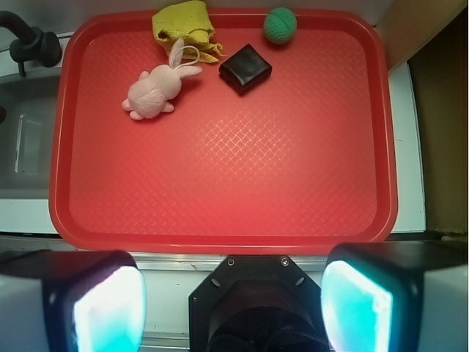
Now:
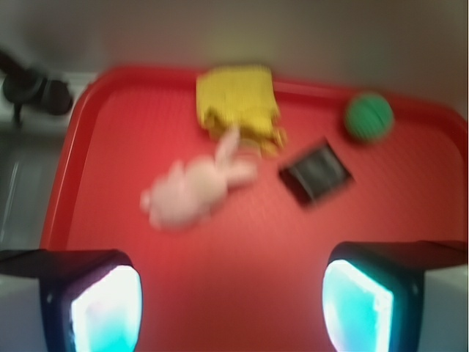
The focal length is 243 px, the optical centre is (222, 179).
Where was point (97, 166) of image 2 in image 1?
[87, 90]
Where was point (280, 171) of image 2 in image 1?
[220, 72]
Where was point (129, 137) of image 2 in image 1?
[108, 66]
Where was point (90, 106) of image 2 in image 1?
[77, 48]
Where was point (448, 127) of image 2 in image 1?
[347, 27]
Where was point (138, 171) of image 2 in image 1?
[118, 88]
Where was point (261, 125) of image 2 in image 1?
[200, 38]
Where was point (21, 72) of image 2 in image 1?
[24, 28]
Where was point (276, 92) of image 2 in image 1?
[210, 15]
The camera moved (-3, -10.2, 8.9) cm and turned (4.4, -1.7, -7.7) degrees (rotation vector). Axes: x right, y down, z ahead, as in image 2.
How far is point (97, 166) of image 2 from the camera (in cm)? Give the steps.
In image 1: (87, 90)
Lens distortion: too large to triangulate
Depth by eye: about 23.2 cm
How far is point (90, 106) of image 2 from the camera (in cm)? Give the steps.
In image 1: (77, 48)
Lens distortion: too large to triangulate
Depth by eye: about 23.6 cm
